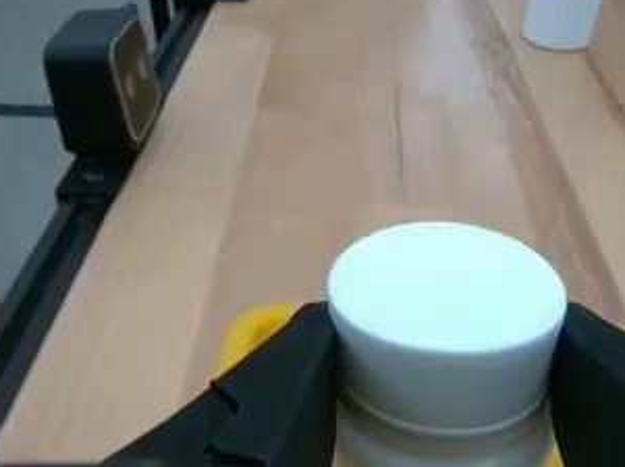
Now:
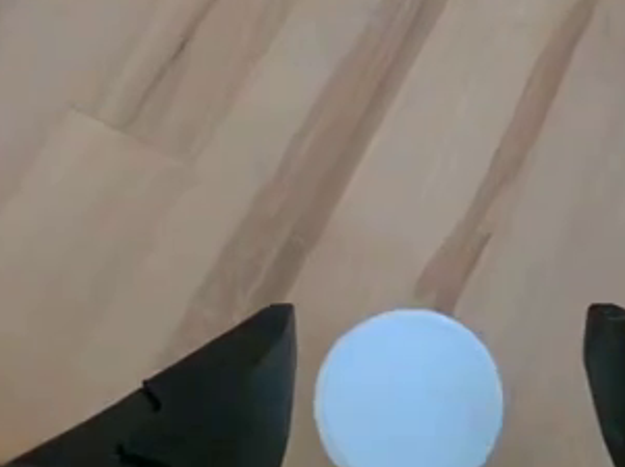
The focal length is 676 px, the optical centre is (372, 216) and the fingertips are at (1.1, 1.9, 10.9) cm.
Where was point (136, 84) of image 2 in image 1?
[388, 180]
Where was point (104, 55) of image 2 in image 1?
[352, 174]
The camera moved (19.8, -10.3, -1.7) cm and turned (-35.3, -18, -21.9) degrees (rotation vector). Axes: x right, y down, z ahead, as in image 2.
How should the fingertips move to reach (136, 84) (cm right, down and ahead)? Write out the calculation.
Same point in image 1: (388, 180)
Lens distortion: small
Corrected for the turn = (388, 180) rotated by (35.3, 18, 21.9) degrees = (765, -267)
Disparity in x = 765 - 136 = 629 px
Pixels from centre = 765 - 372 = 393 px
Depth = (focal length * move right - pixels from centre * move ahead) / disparity = (676 * 19.8 - 393 * (-1.7)) / 629 = (13384.8 - (-668.1)) / 629 = 14052.9 / 629 = 22.3 cm
Right of the camera = (x - centre x) * depth / focal length = (136 - 372) * 22.3 / 676 = -7.8 cm
Down from the camera = (y - centre y) * depth / focal length = (84 - 216) * 22.3 / 676 = -4.4 cm
Offset = (right, down, depth) - fingertips = (-7.8, -4.4, 22.3) - (1.1, 1.9, 10.9) = (-8.9, -6.3, 11.4) cm
Between the fingers? no
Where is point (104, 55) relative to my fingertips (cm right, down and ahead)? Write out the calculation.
Same point in image 1: (352, 174)
Lens distortion: small
Corrected for the turn = (352, 174) rotated by (35.3, 18, 21.9) degrees = (722, -292)
Disparity in x = 722 - 104 = 618 px
Pixels from centre = 722 - 372 = 350 px
Depth = (focal length * move right - pixels from centre * move ahead) / disparity = (676 * 19.8 - 350 * (-1.7)) / 618 = (13384.8 - (-595)) / 618 = 13979.8 / 618 = 22.6 cm
Right of the camera = (x - centre x) * depth / focal length = (104 - 372) * 22.6 / 676 = -9.0 cm
Down from the camera = (y - centre y) * depth / focal length = (55 - 216) * 22.6 / 676 = -5.4 cm
Offset = (right, down, depth) - fingertips = (-9.0, -5.4, 22.6) - (1.1, 1.9, 10.9) = (-10.1, -7.3, 11.7) cm
Between the fingers? no
